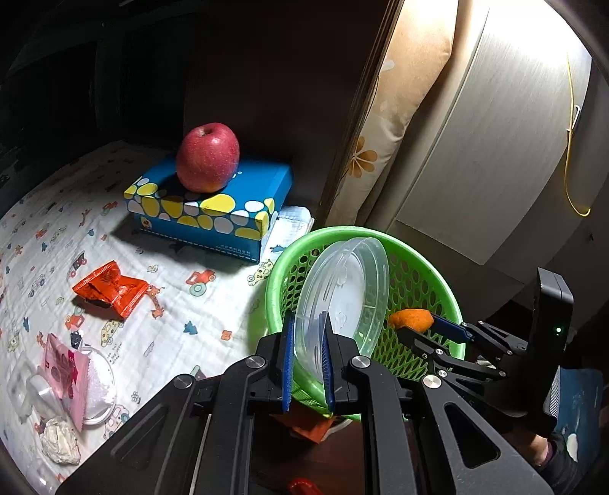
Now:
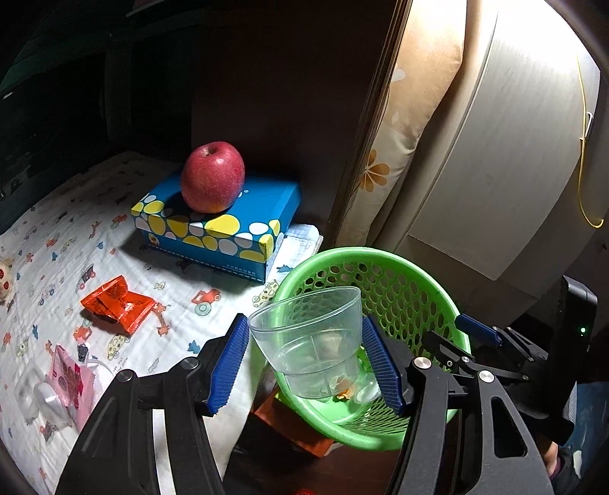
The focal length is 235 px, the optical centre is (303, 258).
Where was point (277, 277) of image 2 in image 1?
[271, 257]
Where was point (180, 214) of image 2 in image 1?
[175, 194]
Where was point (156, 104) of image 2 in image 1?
[146, 93]
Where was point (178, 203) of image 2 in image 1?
[172, 184]
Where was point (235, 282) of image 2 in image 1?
[229, 262]
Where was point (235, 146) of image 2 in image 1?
[231, 127]
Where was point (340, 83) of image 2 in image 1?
[334, 69]
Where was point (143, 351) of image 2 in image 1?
[138, 335]
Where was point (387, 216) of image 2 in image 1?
[374, 203]
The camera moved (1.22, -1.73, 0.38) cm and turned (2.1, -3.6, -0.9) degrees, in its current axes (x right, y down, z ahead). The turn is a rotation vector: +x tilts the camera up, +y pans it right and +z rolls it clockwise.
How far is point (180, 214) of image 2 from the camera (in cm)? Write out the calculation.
Match in image 1: (175, 194)
Lens distortion: too large to triangulate
Depth by eye ≈ 27.2 cm
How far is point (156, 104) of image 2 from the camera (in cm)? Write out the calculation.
Match in image 1: (146, 93)
Lens distortion: too large to triangulate
Depth by eye ≈ 46.6 cm
